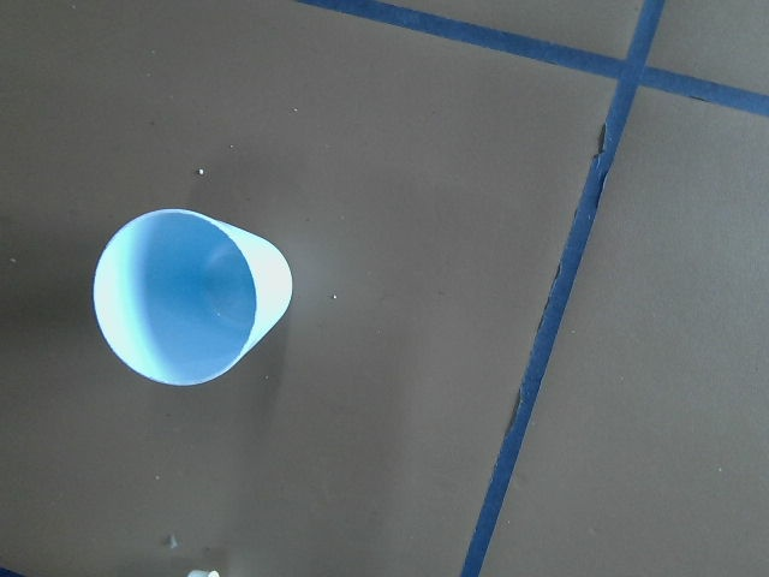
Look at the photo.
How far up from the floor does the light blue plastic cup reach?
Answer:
Roughly 7.8 centimeters
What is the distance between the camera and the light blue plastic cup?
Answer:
Roughly 30.0 centimeters
